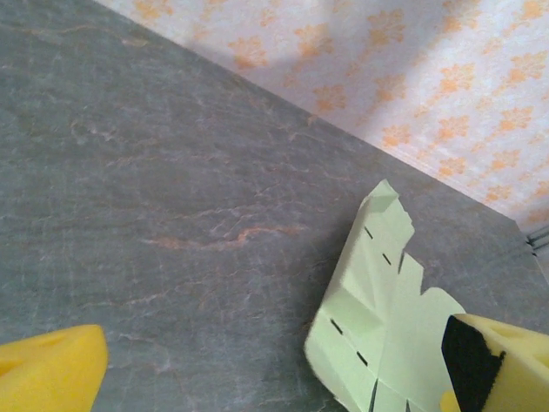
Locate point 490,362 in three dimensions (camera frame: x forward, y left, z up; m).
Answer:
(0.075, -0.047, -0.034)

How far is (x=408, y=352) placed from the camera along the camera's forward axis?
1.227ft

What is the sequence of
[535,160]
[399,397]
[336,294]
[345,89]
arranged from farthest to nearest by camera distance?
[535,160], [345,89], [399,397], [336,294]

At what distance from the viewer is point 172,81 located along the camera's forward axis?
1.392ft

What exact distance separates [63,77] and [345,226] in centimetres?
35.8

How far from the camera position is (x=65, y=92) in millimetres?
331

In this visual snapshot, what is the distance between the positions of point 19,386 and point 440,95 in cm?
59.8

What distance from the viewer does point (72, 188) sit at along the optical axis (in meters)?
0.28

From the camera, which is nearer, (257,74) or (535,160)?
(257,74)

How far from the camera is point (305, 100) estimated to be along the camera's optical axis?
54.3cm

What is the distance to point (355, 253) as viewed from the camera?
0.34 metres

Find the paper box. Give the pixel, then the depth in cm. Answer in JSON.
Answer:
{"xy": [378, 310], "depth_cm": 33.8}

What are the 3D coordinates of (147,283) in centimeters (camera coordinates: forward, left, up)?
(27.1, 10.2, -6.2)

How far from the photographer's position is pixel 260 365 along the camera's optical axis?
282mm

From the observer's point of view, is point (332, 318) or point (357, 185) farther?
point (357, 185)

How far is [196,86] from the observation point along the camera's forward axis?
442 millimetres

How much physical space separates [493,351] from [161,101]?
0.40 metres

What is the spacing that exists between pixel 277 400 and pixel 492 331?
0.24 meters
